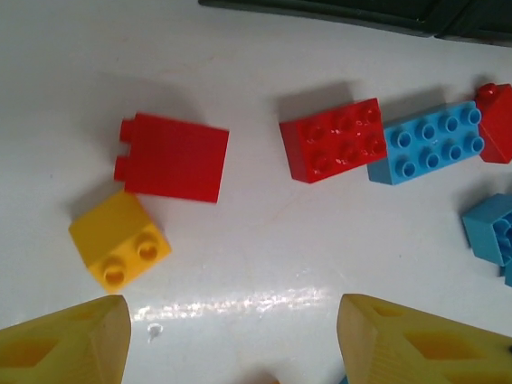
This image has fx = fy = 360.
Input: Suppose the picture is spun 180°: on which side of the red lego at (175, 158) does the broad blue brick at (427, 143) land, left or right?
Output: left
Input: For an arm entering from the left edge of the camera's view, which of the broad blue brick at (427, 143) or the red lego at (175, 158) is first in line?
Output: the red lego
